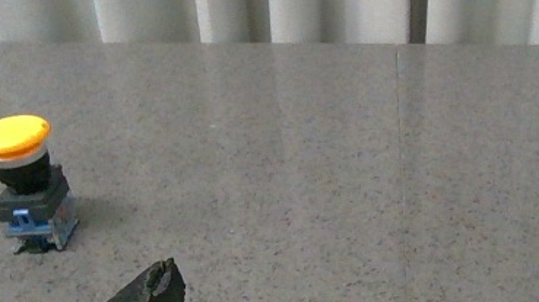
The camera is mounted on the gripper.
The left-right offset of the yellow mushroom-capped button located at [9, 137] with respect to the end effector is 19.5 cm to the left.
